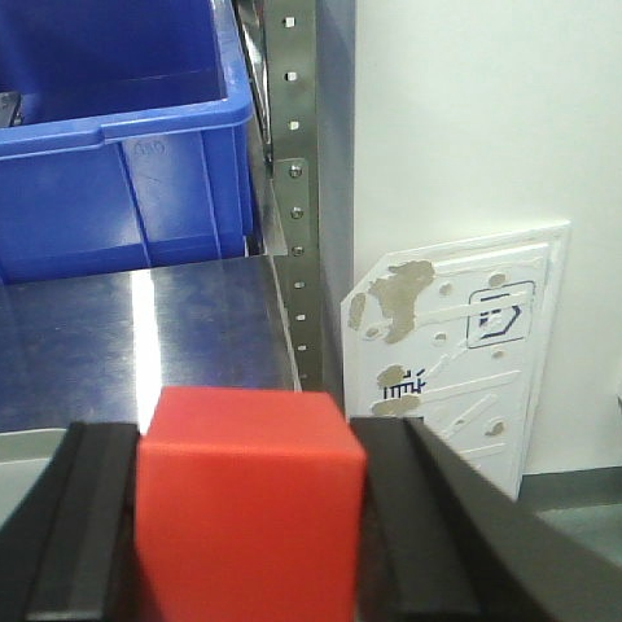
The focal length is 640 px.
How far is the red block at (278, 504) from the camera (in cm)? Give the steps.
Physical size ≈ 3.4 cm
Edge pixels: (135, 504), (362, 504)
Size in pixels = 362 - 135 = 227 px
Depth = focal length * physical size / size in pixels = 640 * 3.4 / 227 = 9.6 cm
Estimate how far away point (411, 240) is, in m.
0.830
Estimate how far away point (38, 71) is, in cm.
88.3
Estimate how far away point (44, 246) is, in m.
0.560
